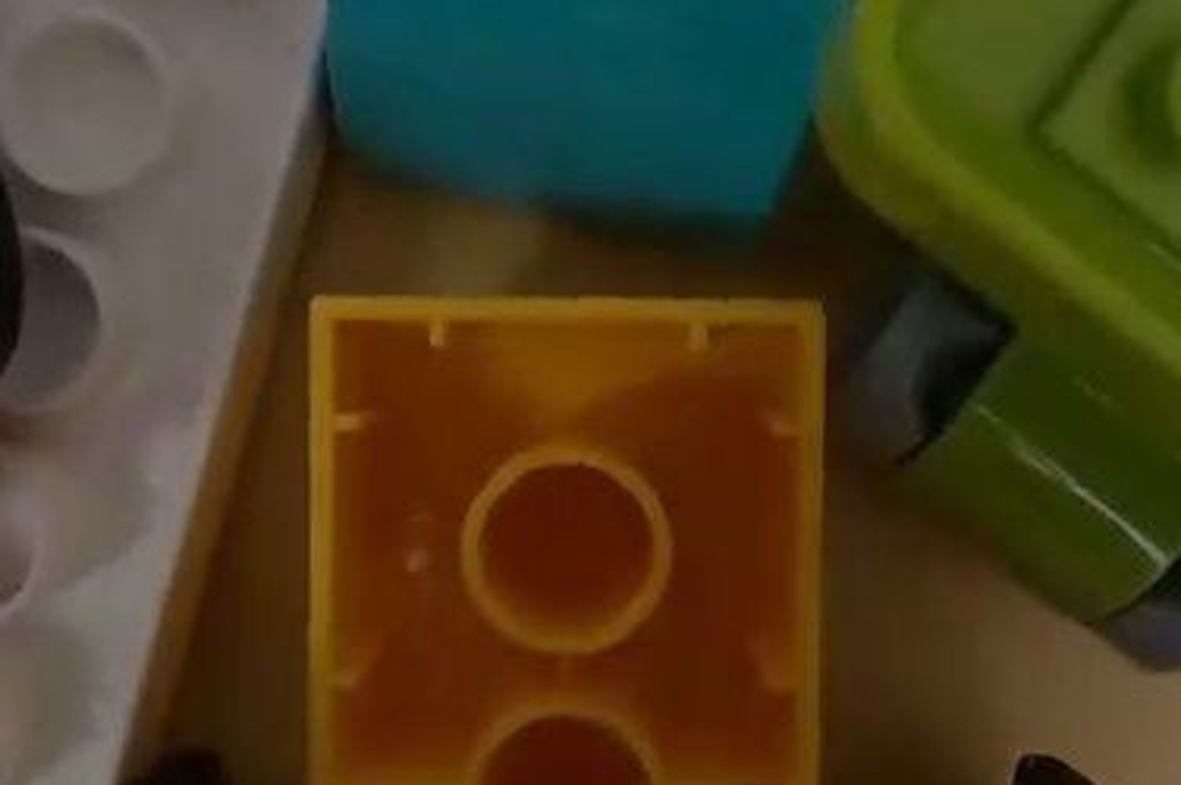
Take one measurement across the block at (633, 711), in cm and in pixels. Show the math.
Real size ~ 3.1 cm
Endpoints: (312, 711), (815, 711)
Size in pixels = 815 - 312 = 503 px
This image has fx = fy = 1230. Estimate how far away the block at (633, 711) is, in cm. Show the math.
Distance = focal length * real size / size in pixels = 1230 * 3.1 / 503 = 7.6 cm
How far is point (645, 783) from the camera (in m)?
0.075
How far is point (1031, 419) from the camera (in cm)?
8.3
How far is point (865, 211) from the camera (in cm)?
10.1
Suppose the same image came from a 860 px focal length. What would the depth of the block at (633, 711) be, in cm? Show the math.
Distance = focal length * real size / size in pixels = 860 * 3.1 / 503 = 5.3 cm
